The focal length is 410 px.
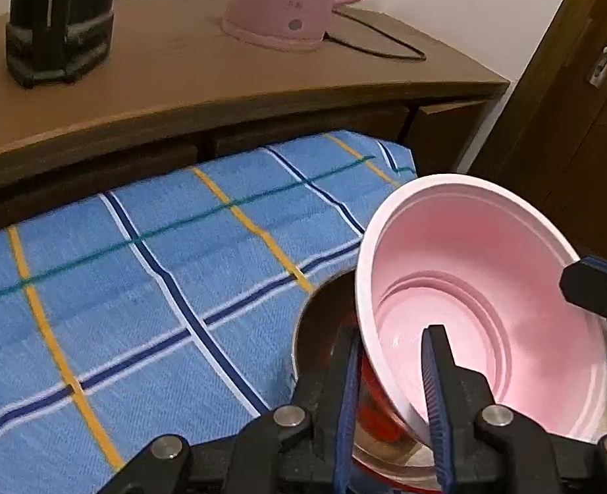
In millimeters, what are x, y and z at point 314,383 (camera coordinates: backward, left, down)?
(-99, -2, 34)

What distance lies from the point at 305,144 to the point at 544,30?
0.646 metres

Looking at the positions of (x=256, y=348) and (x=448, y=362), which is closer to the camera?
(x=448, y=362)

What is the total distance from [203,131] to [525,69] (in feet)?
2.348

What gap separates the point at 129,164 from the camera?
30.6cm

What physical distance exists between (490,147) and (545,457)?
908mm

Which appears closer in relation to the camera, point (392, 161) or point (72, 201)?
point (72, 201)

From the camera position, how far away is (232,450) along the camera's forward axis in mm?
79

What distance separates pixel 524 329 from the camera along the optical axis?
0.528 ft

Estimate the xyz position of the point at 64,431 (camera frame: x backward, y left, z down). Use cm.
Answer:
(-16.0, 12.3, 8.9)

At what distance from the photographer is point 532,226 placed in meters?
0.156

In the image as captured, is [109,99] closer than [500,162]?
Yes

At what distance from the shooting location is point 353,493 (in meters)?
0.177

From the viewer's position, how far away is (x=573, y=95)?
0.805 metres

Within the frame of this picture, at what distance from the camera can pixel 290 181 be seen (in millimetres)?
348

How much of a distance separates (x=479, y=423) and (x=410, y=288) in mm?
104

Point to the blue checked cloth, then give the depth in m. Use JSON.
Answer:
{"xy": [53, 306], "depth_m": 0.204}

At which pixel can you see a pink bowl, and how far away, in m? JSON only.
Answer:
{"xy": [482, 279], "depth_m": 0.172}

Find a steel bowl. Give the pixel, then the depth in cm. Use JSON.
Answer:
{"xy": [316, 332], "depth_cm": 18.4}

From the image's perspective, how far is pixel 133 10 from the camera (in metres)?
0.469
